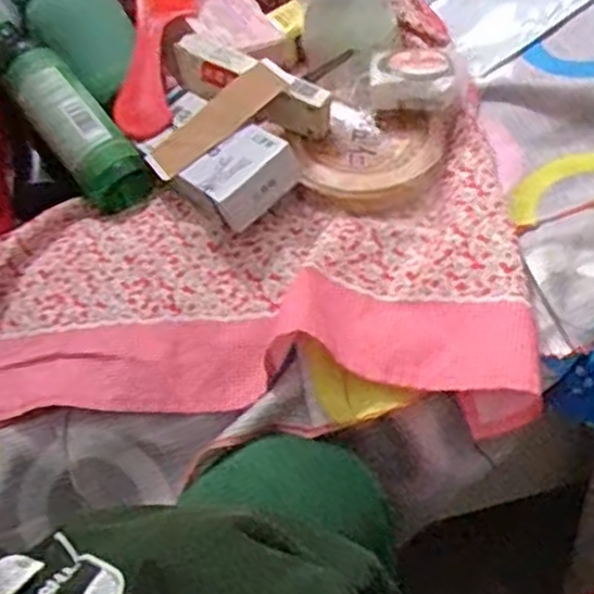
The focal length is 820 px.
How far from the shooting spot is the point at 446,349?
49.7 cm

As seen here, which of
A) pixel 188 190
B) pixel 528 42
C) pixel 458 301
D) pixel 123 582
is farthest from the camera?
pixel 528 42

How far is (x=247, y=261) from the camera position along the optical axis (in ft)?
1.79

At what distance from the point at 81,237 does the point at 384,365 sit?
0.24 metres

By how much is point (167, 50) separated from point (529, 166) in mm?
295

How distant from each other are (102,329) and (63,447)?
0.08 meters

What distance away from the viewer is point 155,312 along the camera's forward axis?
0.53 meters

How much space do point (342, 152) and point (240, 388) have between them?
0.622 feet

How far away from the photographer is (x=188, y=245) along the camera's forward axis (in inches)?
21.67

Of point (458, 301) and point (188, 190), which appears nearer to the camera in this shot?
point (458, 301)

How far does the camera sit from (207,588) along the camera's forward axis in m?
0.29

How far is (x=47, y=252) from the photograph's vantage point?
1.874ft

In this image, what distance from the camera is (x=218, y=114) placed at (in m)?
0.58

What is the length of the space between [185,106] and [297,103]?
10.7 centimetres

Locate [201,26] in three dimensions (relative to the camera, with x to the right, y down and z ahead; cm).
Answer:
(-7.7, -21.8, 65.8)

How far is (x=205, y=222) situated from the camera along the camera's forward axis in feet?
1.84

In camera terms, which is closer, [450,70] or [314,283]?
[314,283]

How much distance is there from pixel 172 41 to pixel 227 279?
22.9 cm

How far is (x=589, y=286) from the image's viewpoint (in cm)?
51.7

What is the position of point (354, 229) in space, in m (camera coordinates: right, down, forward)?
(0.038, -0.045, 0.548)

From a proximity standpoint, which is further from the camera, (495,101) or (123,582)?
(495,101)

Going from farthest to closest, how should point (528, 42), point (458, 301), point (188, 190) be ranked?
point (528, 42) > point (188, 190) > point (458, 301)

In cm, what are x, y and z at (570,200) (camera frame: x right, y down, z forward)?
(18.4, -6.5, 55.4)
